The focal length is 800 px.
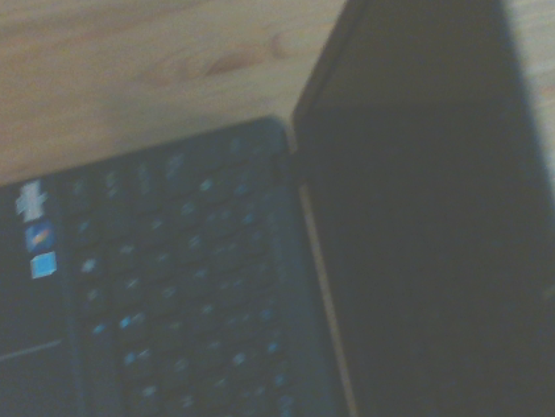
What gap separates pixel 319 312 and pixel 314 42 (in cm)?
16.0

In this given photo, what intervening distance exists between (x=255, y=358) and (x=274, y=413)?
2.9cm

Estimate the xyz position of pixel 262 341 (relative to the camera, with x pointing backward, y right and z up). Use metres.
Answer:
(-0.403, -0.007, -0.067)

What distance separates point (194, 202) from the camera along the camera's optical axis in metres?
0.42

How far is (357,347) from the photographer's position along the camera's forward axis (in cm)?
39.5

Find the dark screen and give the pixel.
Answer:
(458, 236)

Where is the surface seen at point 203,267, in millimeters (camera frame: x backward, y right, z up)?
(-414, -38, -31)

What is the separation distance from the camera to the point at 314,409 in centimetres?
39.4

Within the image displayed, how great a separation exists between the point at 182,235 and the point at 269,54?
12.1cm

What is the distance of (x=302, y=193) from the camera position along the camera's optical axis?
430 millimetres

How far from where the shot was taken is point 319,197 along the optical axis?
0.42 meters

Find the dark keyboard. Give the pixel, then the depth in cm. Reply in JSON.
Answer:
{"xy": [168, 341], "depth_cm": 40.2}

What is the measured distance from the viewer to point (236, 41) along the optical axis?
46.4 cm

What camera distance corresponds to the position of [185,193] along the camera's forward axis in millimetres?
426

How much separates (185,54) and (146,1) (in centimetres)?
4.1

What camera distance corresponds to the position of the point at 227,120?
17.69 inches
